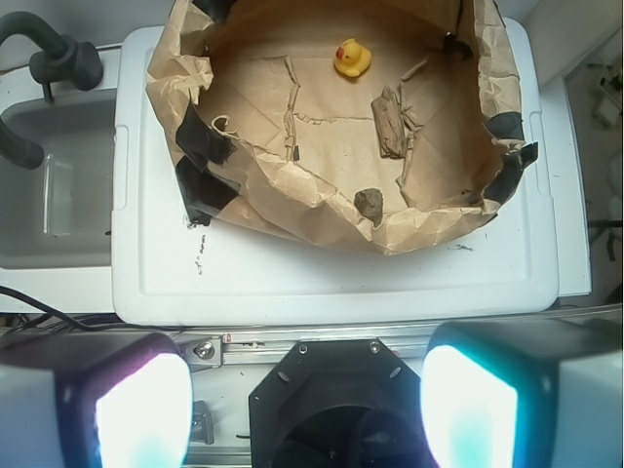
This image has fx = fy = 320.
i need the depth for the duck at (351,58)
Report lengths in metres. 0.281
Please estimate how far the surface at (346,323) lies from the duck at (351,58). Report lengths in metres. 0.235
So is the surface at (346,323) further from the camera than 0.2 m, would you say? Yes.
What depth does the camera see the surface at (399,205) at in metres? 0.288
For this image, determine the depth of the surface at (448,114). Report lengths in metres. 0.291
Tell me how far it is between the surface at (359,36) and the surface at (399,205). Report lengths in metres. 0.165
What's the depth of the surface at (412,204) in this frame in metres? 0.287
Is distance camera to the surface at (76,57) smaller than 0.7 m? Yes.
